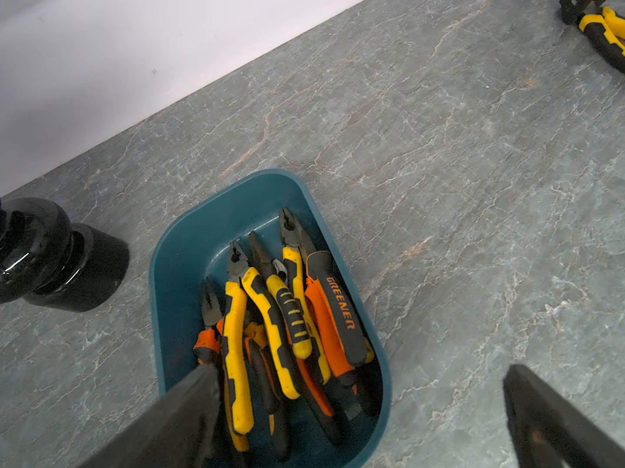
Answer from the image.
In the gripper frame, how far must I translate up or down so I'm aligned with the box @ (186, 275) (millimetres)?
down 99
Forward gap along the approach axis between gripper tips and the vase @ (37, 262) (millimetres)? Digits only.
171
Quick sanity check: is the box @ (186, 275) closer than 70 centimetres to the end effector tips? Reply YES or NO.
YES
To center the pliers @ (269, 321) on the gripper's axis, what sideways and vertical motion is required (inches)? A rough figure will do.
left 3 / down 4
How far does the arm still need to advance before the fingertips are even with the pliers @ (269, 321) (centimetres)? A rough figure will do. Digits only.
11
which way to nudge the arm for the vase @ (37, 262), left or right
left
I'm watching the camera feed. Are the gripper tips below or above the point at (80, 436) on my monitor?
above
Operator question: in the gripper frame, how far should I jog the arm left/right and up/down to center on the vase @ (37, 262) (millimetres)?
left 306 / down 76
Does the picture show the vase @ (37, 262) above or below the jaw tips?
above
